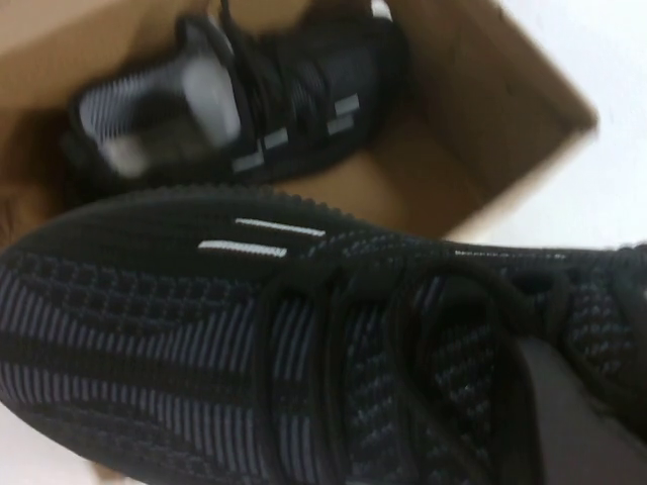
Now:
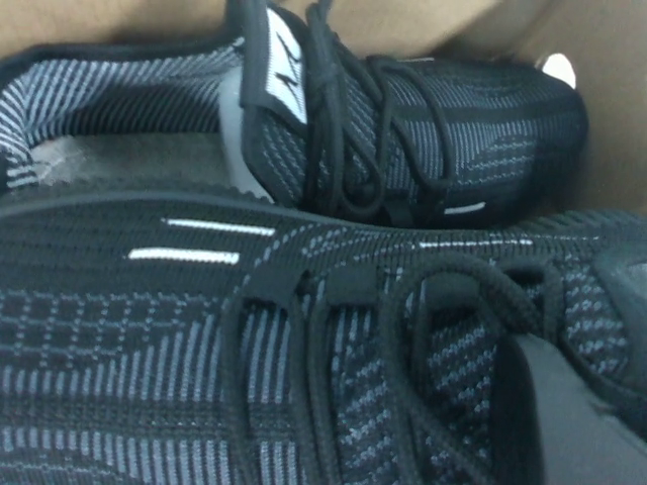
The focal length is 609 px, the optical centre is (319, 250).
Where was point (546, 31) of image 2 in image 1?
out of view
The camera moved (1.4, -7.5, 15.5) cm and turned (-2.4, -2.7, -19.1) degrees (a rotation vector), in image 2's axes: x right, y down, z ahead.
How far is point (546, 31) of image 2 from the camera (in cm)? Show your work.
Same point in image 1: out of view, so can't triangulate
Depth ≈ 29.8 cm
